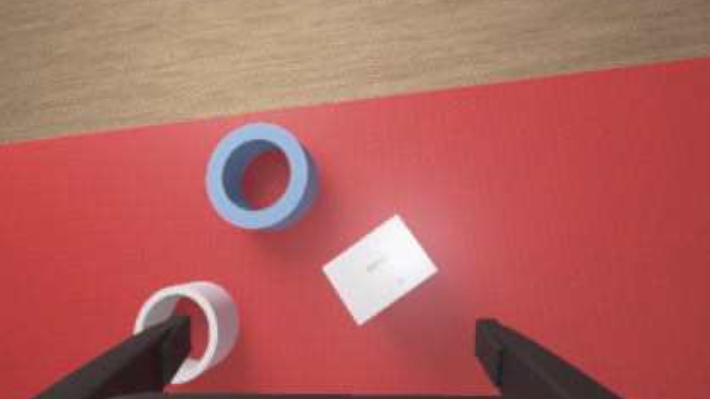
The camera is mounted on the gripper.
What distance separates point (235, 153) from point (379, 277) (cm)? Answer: 20.4
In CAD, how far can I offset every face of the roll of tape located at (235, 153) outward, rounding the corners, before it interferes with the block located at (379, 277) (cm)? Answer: 6.5
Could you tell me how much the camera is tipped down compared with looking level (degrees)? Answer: 80
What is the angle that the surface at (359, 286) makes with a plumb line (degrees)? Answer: 90
